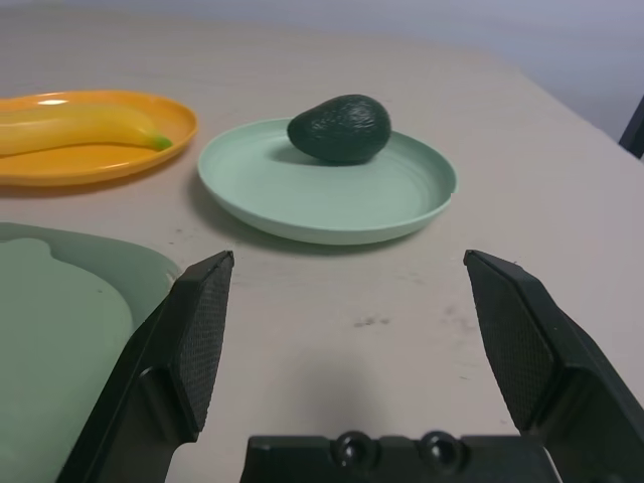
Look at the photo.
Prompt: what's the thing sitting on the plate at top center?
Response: It's a dark green avocado, possibly a toy one.

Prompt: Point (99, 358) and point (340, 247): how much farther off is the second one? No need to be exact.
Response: 3 in.

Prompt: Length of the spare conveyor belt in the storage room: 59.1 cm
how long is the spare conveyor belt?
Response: 59.1 cm

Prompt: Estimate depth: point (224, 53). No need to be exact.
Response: 24 in.

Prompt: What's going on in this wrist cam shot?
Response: An open black gripper is over a light tabletop with a dark green avocado on a pale green plate, a banana on an orange plate, and part of a green object at the left.

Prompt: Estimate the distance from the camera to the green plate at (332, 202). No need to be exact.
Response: 11 in.

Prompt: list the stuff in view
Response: avocado, banana, pale green plate, orange plate, green item at left, table, gripper fingers

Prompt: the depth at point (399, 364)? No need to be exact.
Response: 7 in.

